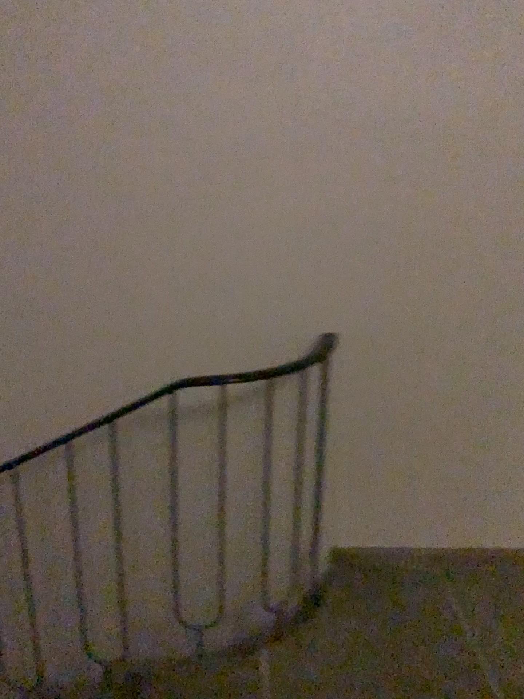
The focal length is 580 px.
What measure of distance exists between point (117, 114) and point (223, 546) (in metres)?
1.56

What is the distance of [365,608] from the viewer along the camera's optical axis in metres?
1.98

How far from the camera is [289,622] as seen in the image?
2.11 meters

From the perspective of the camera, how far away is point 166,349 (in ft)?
6.51

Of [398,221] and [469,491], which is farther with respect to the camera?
[469,491]

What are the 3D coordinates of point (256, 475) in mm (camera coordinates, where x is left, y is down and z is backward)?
(16, 487, -2129)

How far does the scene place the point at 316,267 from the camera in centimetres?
190

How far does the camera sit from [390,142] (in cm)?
179

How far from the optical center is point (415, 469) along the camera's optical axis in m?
2.14

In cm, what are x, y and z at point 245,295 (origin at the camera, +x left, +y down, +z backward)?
(5, -16, -193)

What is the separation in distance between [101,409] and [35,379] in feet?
0.80

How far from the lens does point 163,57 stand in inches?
67.3

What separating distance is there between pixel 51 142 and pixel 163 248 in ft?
1.50

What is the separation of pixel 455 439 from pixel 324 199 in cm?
98

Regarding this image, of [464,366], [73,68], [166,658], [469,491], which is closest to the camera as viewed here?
[73,68]

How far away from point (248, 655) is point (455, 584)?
0.79 meters

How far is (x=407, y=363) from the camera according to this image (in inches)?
79.1

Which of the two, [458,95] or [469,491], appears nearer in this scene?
[458,95]

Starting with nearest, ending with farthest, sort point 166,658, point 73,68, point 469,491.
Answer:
1. point 73,68
2. point 166,658
3. point 469,491

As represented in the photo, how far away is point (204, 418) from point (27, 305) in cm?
70

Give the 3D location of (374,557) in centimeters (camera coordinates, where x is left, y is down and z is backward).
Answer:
(-43, 82, -221)

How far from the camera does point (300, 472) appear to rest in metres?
2.13
